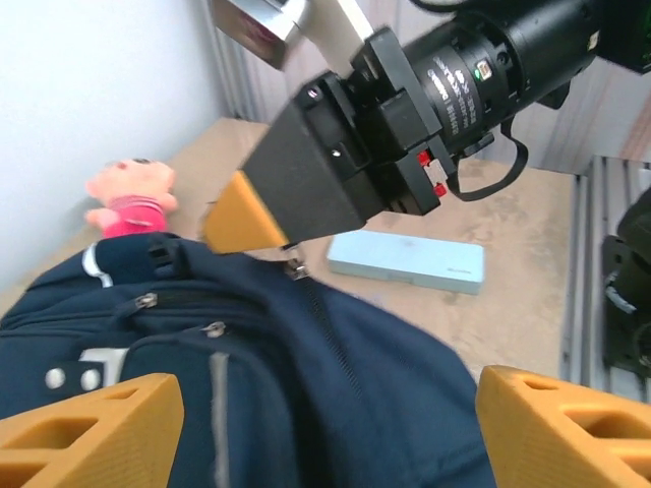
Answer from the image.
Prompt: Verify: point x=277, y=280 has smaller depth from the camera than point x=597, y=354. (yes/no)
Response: yes

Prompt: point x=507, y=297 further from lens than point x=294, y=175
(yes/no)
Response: yes

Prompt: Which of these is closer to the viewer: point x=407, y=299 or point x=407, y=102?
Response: point x=407, y=102

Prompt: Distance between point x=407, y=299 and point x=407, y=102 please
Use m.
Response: ~0.380 metres

